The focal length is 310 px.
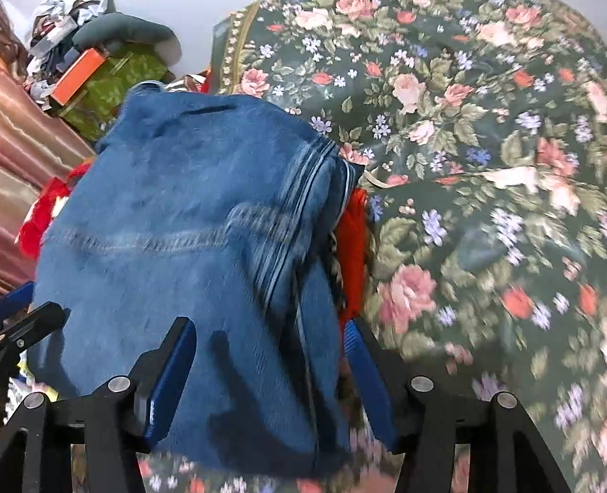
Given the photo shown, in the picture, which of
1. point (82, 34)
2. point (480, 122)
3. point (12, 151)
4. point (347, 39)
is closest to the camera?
point (480, 122)

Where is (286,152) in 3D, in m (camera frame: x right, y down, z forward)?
(-0.008, -0.048, 0.151)

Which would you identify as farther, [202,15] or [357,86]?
[202,15]

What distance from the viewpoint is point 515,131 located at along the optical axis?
0.211 meters

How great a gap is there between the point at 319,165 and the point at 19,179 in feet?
5.543

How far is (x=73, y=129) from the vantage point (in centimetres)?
118.9

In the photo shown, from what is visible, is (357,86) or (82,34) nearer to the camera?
(357,86)

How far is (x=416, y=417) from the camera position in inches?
2.49

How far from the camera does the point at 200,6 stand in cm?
98.6

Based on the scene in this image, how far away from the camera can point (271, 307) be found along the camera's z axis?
0.129 meters

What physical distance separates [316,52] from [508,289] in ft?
1.070

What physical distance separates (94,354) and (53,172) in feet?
5.443

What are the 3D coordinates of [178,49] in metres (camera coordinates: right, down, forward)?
(-0.600, -1.010, 1.220)

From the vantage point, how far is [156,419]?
0.195 feet

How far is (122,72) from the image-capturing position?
105.2 cm

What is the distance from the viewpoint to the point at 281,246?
13.7cm

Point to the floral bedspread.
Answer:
[500,170]

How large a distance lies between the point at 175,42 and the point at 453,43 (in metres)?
1.430
